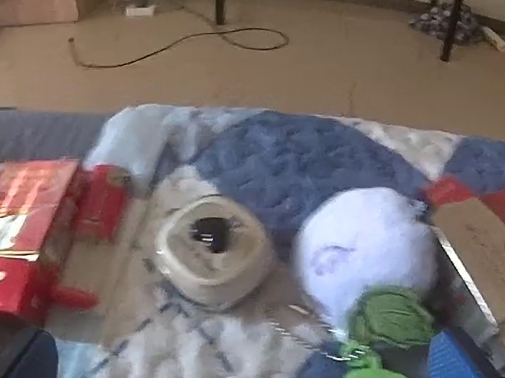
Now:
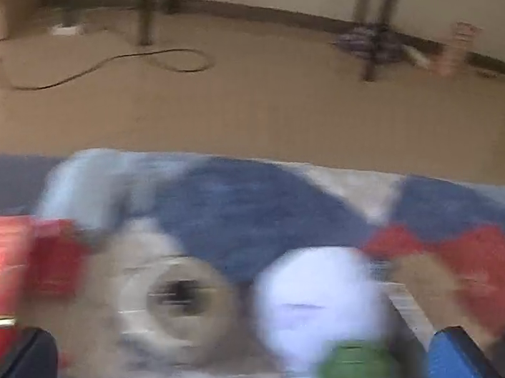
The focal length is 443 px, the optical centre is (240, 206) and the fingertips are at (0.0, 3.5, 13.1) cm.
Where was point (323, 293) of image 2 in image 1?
[361, 234]
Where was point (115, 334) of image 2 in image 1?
[150, 275]
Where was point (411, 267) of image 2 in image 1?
[460, 215]
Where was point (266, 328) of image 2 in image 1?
[306, 275]
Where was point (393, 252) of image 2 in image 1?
[442, 200]
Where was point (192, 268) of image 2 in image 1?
[227, 206]
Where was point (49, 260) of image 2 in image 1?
[91, 202]
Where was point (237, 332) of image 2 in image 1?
[276, 280]
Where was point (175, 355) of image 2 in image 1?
[207, 296]
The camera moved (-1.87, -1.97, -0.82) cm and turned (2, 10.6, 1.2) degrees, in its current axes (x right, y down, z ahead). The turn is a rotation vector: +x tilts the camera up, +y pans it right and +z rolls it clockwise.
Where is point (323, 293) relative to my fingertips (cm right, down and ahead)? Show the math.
In image 1: (361, 234)
Lens distortion: small
Without the rotation = (361, 234) rotated by (-2, -10.6, -1.2) degrees = (277, 247)
Disparity in x = 277 - 323 = -46 px
Pixels from centre = 277 - 240 = 37 px
Depth = (focal length * move right - pixels from centre * move ahead) / disparity = (443 * (-1.87) - 37 * (-0.82)) / (-46) = (-828.41 - (-30.34)) / (-46) = -798.07 / (-46) = 17.3 cm
Right of the camera = (x - centre x) * depth / focal length = (323 - 240) * 17.3 / 443 = 3.2 cm
Down from the camera = (y - centre y) * depth / focal length = (293 - 206) * 17.3 / 443 = 3.4 cm
From the fingertips = (right, down, depth) - fingertips = (3.2, 3.4, 17.3) - (0.0, 3.5, 13.1) = (3.2, -0.1, 4.2) cm
Between the fingers? no
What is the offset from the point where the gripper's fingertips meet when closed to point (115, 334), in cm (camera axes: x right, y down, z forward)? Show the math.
In image 1: (150, 275)
Lens distortion: too large to triangulate
Estimated depth: about 19.6 cm
Right of the camera: about -5.9 cm
Down from the camera: about 6.0 cm
From the fingertips = (right, down, depth) - fingertips = (-5.9, 6.0, 19.6) - (0.0, 3.5, 13.1) = (-5.9, 2.5, 6.5) cm
Between the fingers? no
